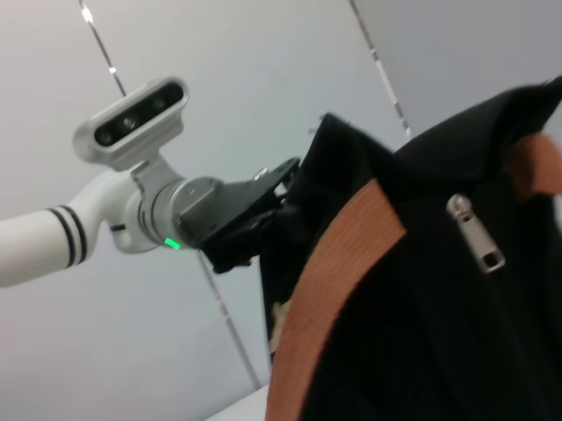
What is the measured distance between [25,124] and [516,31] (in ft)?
2.197

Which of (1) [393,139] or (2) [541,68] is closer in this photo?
(2) [541,68]

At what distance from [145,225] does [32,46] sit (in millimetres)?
435

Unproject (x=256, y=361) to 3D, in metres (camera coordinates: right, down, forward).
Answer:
(-0.047, 0.237, 0.841)

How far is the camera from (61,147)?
30.98 inches

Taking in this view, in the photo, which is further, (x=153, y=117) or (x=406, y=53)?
(x=406, y=53)

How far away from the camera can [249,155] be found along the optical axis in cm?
86.4

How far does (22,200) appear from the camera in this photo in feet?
2.518

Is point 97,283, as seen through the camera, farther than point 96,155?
Yes

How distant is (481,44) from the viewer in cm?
68.9

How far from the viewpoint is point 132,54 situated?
0.822 metres

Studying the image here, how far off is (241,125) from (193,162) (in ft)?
0.331

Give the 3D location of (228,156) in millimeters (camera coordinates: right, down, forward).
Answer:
(-93, -89, 853)

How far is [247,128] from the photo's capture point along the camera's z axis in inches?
34.13

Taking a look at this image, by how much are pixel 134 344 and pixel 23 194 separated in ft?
0.890

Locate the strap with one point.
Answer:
(335,289)

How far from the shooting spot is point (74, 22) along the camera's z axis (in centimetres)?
80.4

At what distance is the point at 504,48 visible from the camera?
66.0 cm
